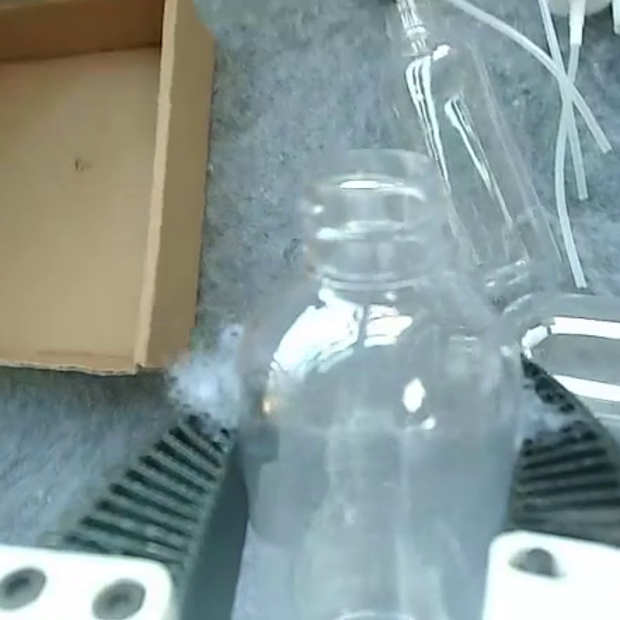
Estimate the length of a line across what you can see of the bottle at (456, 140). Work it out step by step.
Real size ~ 13.2 cm
Edges: (400, 2), (521, 297)
Apparent size = sqrt((521 - 400)**2 + (297 - 2)**2) = 319 px
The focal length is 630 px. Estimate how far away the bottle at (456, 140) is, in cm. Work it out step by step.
Depth = focal length * real size / apparent size = 630 * 13.2 / 319 = 26.1 cm
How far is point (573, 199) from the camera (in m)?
0.234
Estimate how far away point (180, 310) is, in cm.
25.8
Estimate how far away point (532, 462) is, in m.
0.098
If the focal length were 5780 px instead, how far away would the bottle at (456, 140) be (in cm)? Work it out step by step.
Depth = focal length * real size / apparent size = 5780 * 13.2 / 319 = 239.2 cm
